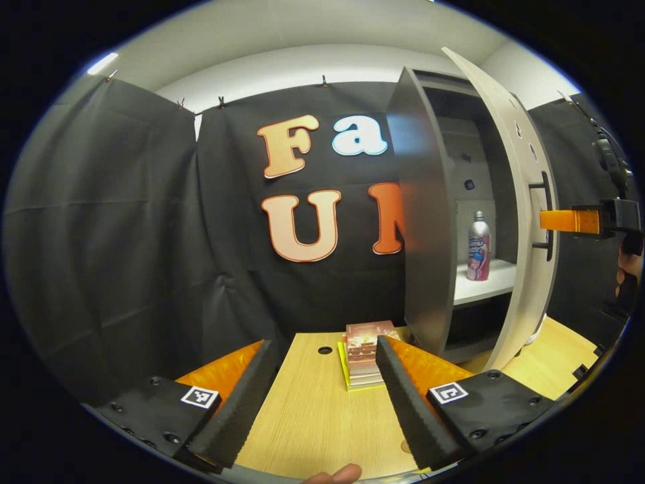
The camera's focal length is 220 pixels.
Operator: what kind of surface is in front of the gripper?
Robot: it's a light wood-look tabletop with a dark curtain behind it.
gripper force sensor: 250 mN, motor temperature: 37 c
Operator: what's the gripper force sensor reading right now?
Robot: the gripper force sensor reads 250 mN.
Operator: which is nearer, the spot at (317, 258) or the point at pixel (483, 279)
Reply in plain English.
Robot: In the depth comparison of the spot at (317, 258) and the point at pixel (483, 279), the closer one is the point at pixel (483, 279).
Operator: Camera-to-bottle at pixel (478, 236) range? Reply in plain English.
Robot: The camera depth at the bottle at pixel (478, 236) is 44.0 centimeters.
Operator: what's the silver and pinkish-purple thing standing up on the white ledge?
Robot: it's a bottle with a colourful label.
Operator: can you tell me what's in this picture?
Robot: a wide-angle view past black and orange gripper jaws shows a light wood surface with a stack of books, an open grey cabinet holding a bottle, and big letters on a black curtain.
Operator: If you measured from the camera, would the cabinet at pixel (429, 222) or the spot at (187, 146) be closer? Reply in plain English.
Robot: Between the cabinet at pixel (429, 222) and the spot at (187, 146), the one closer to the camera is the cabinet at pixel (429, 222).
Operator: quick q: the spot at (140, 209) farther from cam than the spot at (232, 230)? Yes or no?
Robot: no
